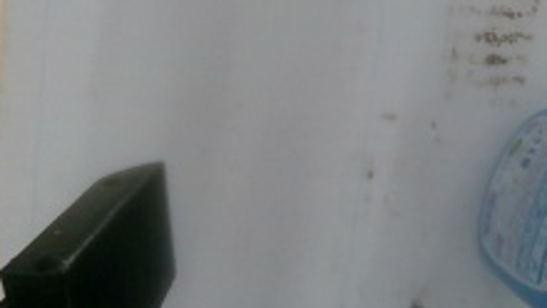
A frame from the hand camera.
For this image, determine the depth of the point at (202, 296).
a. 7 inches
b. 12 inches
b
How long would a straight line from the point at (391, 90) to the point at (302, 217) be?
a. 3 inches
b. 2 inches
a
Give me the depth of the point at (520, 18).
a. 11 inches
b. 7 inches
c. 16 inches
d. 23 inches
a
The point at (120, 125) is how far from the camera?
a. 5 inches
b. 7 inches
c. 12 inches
c
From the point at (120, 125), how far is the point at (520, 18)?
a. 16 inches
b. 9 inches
b
